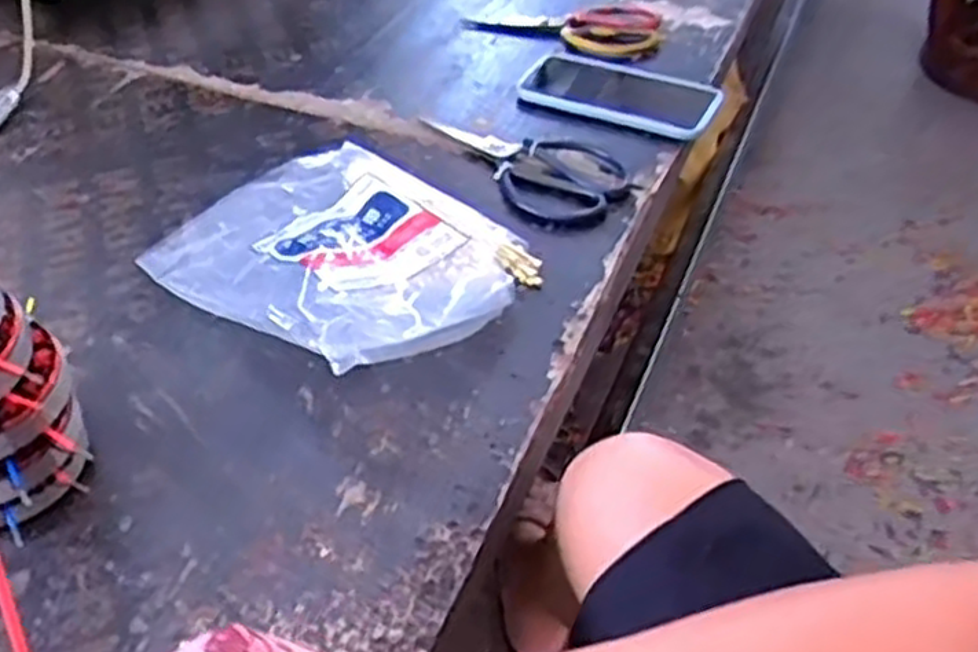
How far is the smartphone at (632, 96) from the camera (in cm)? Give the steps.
Opposite edges: (523, 73), (712, 119)
Real span across the line of sight ≈ 17.2 cm
Span in the image = √((712 - 523)² + (119 - 73)²) = 195 px
Focal length ≈ 920 px
Depth = focal length × real span / span in the image = 920 × 17.2 / 195 = 81.1 cm
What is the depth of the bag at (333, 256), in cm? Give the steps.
Opposite edges: (138, 264), (529, 254)
Real span across the line of sight ≈ 27.7 cm
Span in the image = √((529 - 138)² + (264 - 254)²) = 391 px
Depth = focal length × real span / span in the image = 920 × 27.7 / 391 = 65.2 cm
